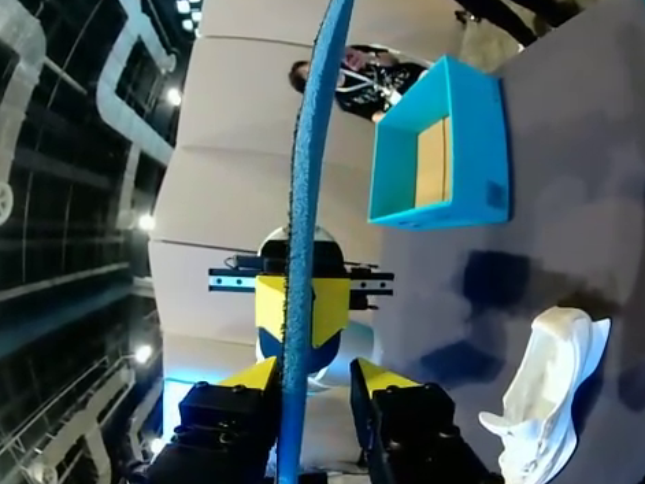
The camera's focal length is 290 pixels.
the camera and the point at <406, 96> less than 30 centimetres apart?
Nope.

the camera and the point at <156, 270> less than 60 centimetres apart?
Nope.

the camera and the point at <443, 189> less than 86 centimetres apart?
Yep.

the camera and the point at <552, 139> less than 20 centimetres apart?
Nope.

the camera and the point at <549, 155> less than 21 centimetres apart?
Nope.

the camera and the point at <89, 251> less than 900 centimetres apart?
Yep.

